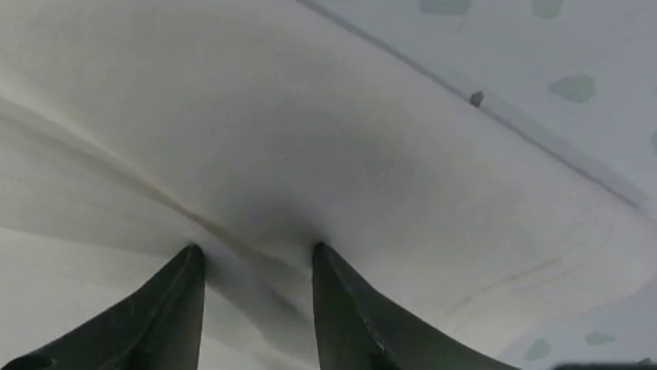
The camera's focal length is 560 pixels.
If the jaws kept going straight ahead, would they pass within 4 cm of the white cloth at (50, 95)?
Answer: no
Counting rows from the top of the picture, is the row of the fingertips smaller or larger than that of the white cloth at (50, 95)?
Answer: larger
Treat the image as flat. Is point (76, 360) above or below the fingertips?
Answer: below
